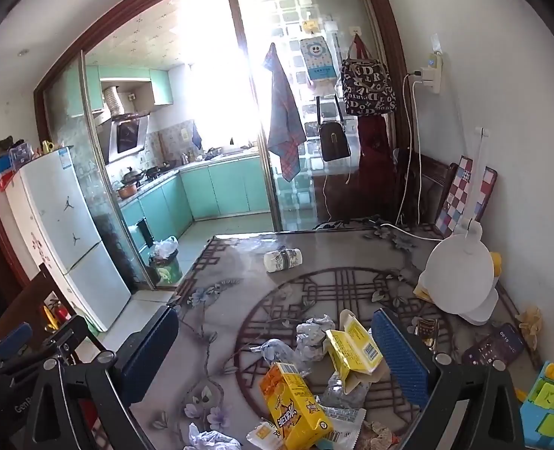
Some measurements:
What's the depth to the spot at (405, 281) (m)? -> 0.484
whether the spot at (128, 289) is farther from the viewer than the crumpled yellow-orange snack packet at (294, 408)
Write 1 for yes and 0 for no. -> 1
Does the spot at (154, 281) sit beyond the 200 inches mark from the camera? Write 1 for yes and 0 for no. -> 0
